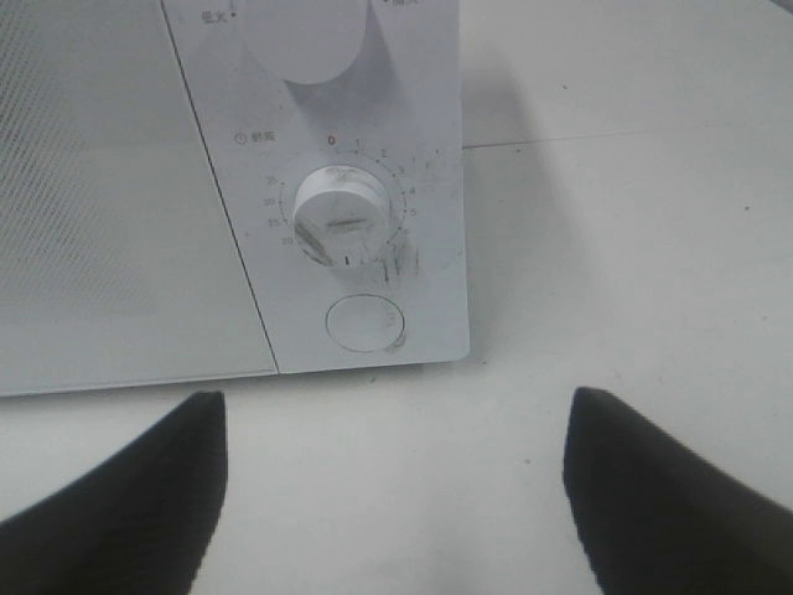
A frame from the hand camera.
Give me the range from the camera to the button near [364, 322].

Roughly 280 mm.

Judging by the image, how wide do you think the round white dial near [342, 205] is?

Roughly 35 mm.

how wide would u say the button near [364, 322] is

Roughly 35 mm.

I want to know how far the round white dial near [342, 205] is from the camera.

Roughly 223 mm.

